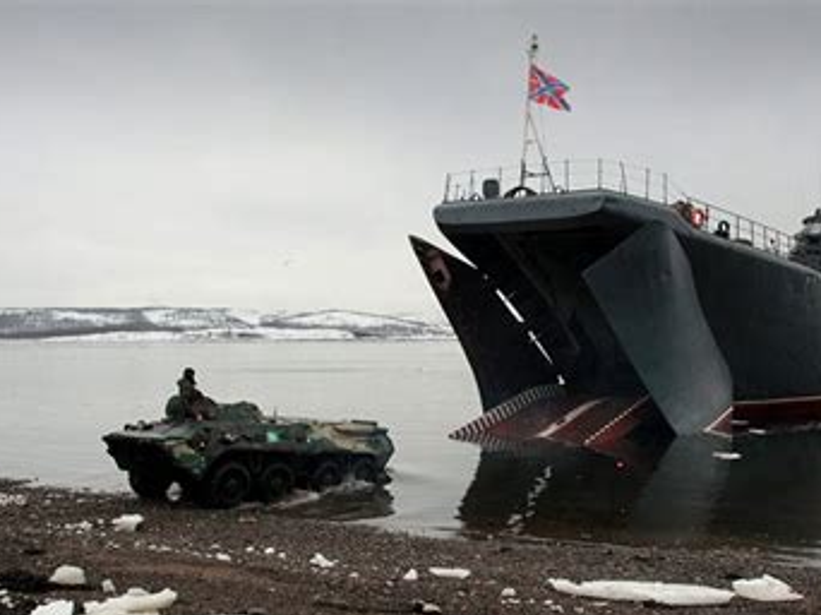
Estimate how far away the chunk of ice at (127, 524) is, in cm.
1015.6
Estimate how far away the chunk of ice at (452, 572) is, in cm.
800.0
